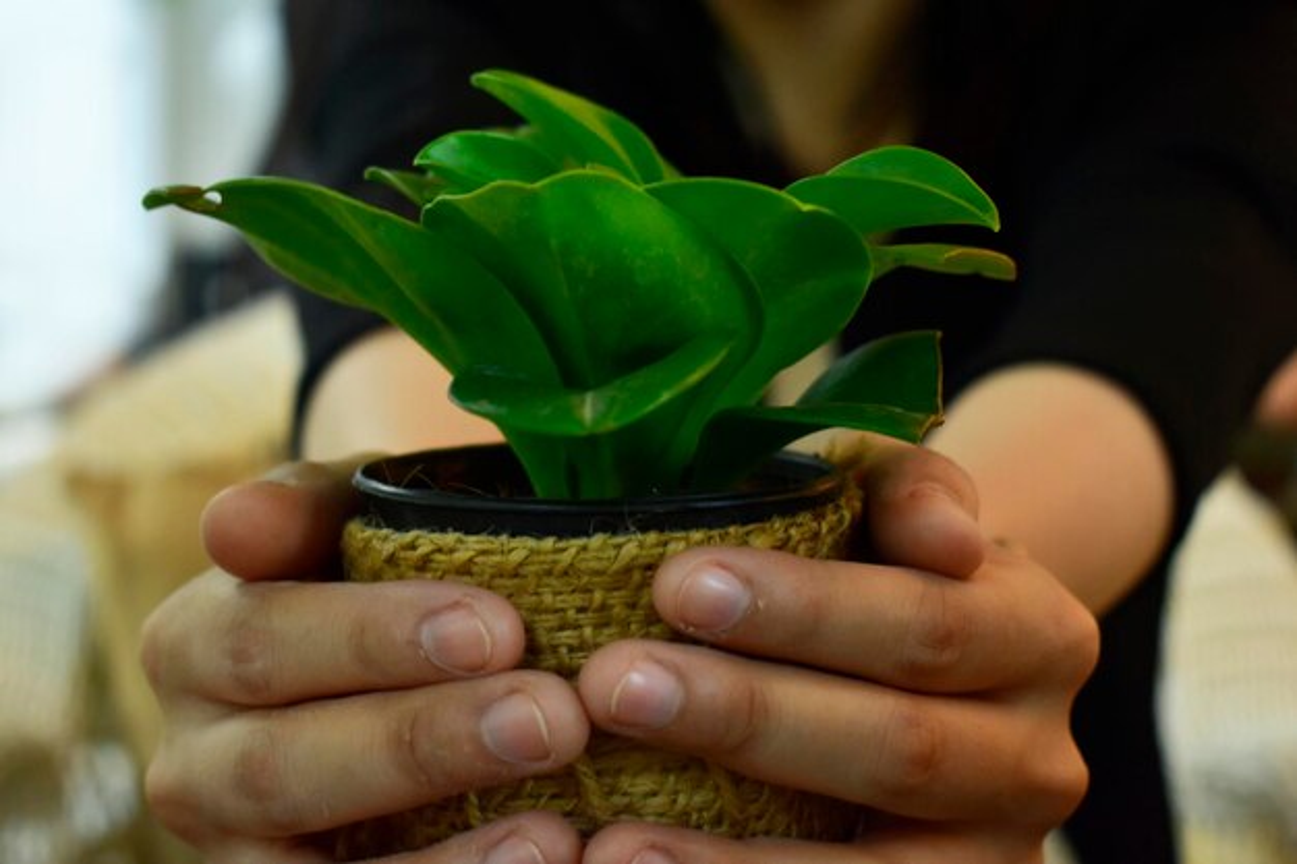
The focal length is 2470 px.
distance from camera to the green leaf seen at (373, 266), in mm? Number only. 440
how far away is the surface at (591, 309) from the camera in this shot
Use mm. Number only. 422
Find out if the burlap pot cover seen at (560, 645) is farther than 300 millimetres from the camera Yep.
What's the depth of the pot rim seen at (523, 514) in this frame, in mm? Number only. 422
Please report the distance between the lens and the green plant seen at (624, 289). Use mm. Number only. 417
